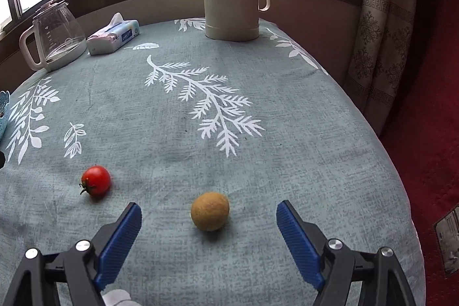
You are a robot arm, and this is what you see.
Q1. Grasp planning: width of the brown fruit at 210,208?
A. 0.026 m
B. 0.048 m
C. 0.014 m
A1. A

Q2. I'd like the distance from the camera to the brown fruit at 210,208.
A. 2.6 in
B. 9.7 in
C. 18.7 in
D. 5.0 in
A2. D

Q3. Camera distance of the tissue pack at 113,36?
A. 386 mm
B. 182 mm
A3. A

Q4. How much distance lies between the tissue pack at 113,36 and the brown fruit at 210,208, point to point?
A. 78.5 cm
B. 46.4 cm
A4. B

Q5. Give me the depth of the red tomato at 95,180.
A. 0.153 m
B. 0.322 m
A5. A

